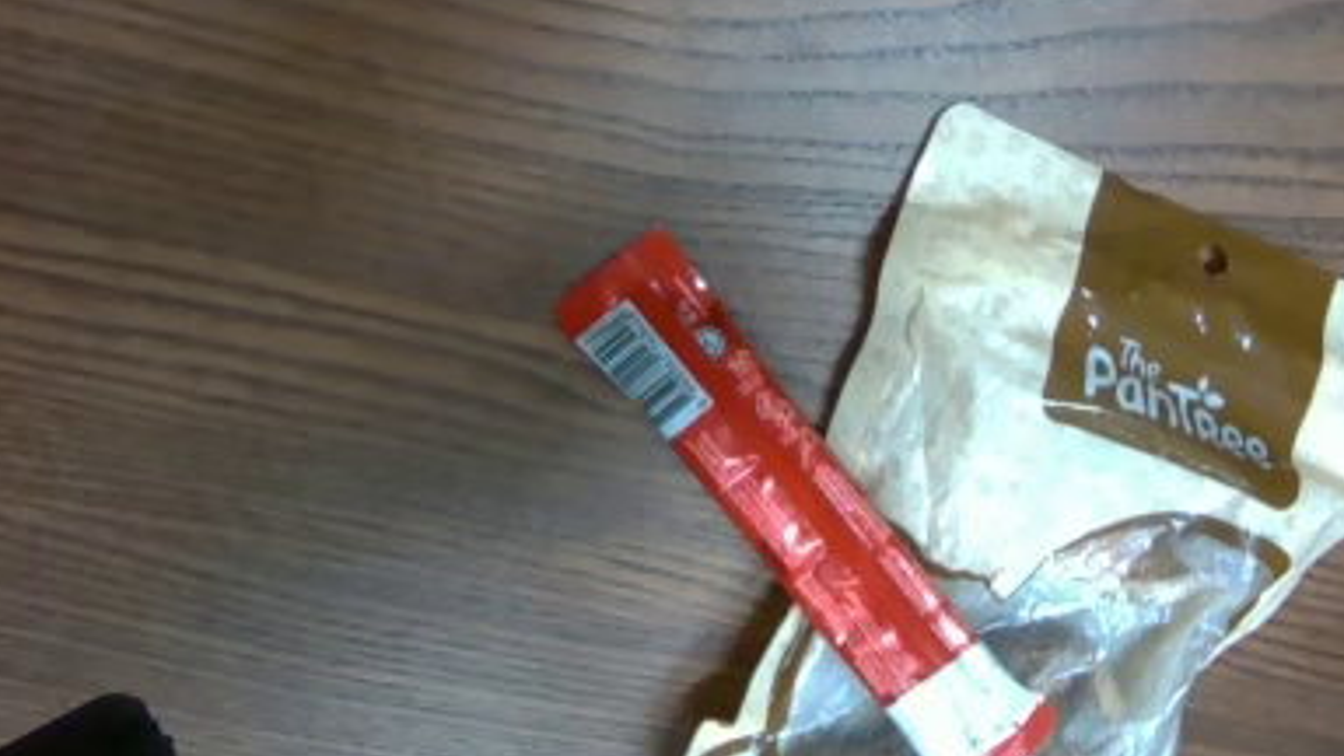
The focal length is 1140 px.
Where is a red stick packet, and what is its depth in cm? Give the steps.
Position in the image: (642, 316)
Endpoints: (763, 554), (853, 481)
Apparent size = √((853 − 763)² + (554 − 481)²) = 116 px
Real size ≈ 2.7 cm
Distance from the camera = focal length × real size ÷ apparent size = 1140 × 2.7 ÷ 116 = 26.5 cm
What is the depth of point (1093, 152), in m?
0.27
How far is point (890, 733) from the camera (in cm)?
27.8
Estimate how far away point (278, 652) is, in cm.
27.9
